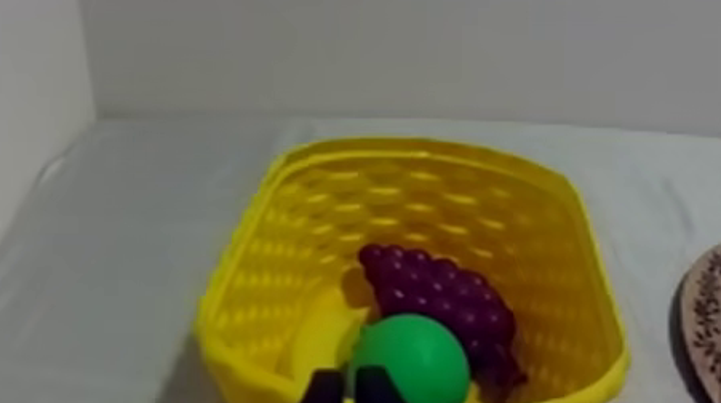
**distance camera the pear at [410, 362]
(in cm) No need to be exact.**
30 cm

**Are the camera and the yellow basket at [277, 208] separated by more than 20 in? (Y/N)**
N

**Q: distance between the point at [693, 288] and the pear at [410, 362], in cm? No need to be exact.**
27 cm

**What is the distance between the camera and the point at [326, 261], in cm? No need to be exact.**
41 cm

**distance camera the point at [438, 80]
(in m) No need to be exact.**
0.70 m

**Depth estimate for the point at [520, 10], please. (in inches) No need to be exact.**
26 in

